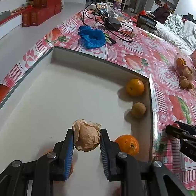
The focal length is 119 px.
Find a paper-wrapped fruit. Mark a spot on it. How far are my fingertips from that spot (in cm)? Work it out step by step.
Where the fingertips would meet: at (86, 133), depth ≈ 13.1 cm
Paper-wrapped fruit: at (86, 137), depth ≈ 10.0 cm
Forward = object depth - fingertip depth = 10.0 - 13.1 = -3.1 cm
Right of the fingertips ≈ 0.1 cm
Down from the fingertips ≈ -0.5 cm
Distance = sqrt(forward^2 + right^2 + down^2) = sqrt((-3.1)^2 + 0.1^2 + (-0.5)^2) = 3.1 cm
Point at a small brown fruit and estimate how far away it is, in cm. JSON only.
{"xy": [138, 110], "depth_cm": 17.8}
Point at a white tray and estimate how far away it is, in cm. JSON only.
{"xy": [43, 94], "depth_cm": 18.8}
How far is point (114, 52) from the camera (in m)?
0.309
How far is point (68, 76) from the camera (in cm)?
22.0
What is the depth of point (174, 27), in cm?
160.4
